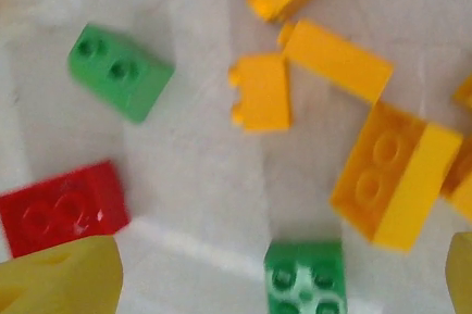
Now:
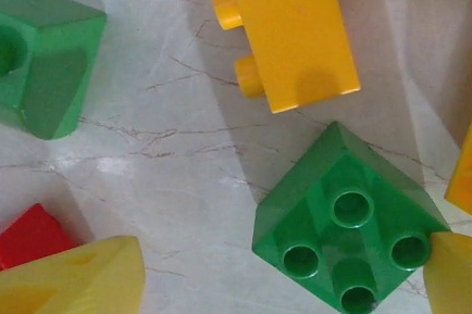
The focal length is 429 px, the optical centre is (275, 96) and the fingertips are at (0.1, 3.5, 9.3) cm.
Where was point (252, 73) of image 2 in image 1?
[238, 110]
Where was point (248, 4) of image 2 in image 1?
[242, 76]
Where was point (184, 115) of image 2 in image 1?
[202, 126]
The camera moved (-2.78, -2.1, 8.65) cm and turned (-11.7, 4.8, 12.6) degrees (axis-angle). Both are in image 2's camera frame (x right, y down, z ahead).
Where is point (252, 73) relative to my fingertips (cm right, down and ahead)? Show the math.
In image 1: (238, 110)
Lens distortion: small
With the camera's turn undone = (238, 110) rotated by (11.7, -4.8, -12.6) degrees = (195, 34)
Disparity in x = 195 − 252 = -57 px
Pixels from centre = 195 − 275 = -80 px
Depth = (focal length × move right − pixels from centre × move ahead) / disparity = (429 × (-2.78) − (-80) × 8.65) / (-57) = (-1192.62 − (-692)) / (-57) = -500.62 / (-57) = 8.8 cm
Right of the camera = (x − centre x) × depth / focal length = (252 − 275) × 8.8 / 429 = -0.5 cm
Down from the camera = (y − centre y) × depth / focal length = (73 − 96) × 8.8 / 429 = -0.5 cm
From the fingertips = (right, down, depth) − fingertips = (-0.5, -0.5, 8.8) − (0.1, 3.5, 9.3) = (-0.6, -4.0, -0.5) cm
Between the fingers? no
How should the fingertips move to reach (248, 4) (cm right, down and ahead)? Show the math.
In image 1: (242, 76)
Lens distortion: small
With the camera's turn undone = (242, 76) rotated by (11.7, -4.8, -12.6) degrees = (191, -2)
Disparity in x = 191 − 248 = -57 px
Pixels from centre = 191 − 275 = -84 px
Depth = (focal length × move right − pixels from centre × move ahead) / disparity = (429 × (-2.78) − (-84) × 8.65) / (-57) = (-1192.62 − (-726.6)) / (-57) = -466.02 / (-57) = 8.2 cm
Right of the camera = (x − centre x) × depth / focal length = (248 − 275) × 8.2 / 429 = -0.5 cm
Down from the camera = (y − centre y) × depth / focal length = (4 − 96) × 8.2 / 429 = -1.8 cm
From the fingertips = (right, down, depth) − fingertips = (-0.5, -1.8, 8.2) − (0.1, 3.5, 9.3) = (-0.6, -5.3, -1.1) cm
Between the fingers? no
